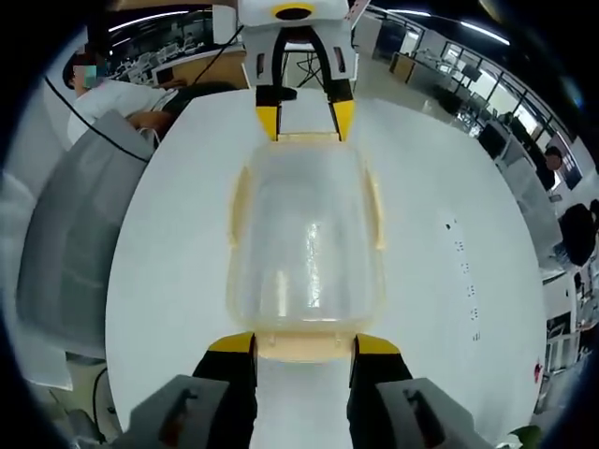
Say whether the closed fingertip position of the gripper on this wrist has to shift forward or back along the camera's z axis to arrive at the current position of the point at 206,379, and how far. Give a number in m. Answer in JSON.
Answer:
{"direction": "back", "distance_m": 0.075}

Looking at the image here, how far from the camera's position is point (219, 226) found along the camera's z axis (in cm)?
25.3

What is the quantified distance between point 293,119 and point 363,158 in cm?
18.3

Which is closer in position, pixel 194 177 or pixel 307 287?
pixel 307 287

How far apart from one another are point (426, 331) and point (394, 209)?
0.196 meters

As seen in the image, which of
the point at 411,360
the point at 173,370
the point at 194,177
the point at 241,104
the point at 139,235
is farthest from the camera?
the point at 241,104

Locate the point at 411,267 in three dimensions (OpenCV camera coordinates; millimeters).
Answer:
(158, 42, 250)

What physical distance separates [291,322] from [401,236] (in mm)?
207

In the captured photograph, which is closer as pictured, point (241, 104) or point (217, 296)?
point (217, 296)

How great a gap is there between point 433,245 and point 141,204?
50.3 centimetres

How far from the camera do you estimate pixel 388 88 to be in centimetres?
256.0

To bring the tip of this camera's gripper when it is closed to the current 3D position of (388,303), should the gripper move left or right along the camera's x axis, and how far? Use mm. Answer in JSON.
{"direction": "right", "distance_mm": 101}

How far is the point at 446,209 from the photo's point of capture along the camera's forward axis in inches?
12.24

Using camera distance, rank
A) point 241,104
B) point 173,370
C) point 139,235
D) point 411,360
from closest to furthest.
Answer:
point 173,370 → point 411,360 → point 139,235 → point 241,104

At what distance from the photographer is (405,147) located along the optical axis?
38.3 cm

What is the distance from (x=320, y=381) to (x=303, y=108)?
1.749ft

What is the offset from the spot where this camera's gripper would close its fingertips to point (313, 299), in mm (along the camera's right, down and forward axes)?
(0, 0, 46)

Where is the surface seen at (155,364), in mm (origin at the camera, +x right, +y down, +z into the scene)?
(-186, 161, 161)

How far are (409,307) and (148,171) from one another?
20.18 inches

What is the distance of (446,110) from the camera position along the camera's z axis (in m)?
2.748

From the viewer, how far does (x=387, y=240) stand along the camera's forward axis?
0.266 metres

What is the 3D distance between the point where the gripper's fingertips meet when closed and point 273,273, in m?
0.072

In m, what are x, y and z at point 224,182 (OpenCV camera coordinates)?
(-0.122, -0.089, 0.287)

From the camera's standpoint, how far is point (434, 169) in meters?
0.362

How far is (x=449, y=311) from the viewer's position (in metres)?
0.224

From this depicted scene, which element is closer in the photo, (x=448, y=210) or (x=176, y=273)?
(x=176, y=273)

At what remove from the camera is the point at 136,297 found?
195mm
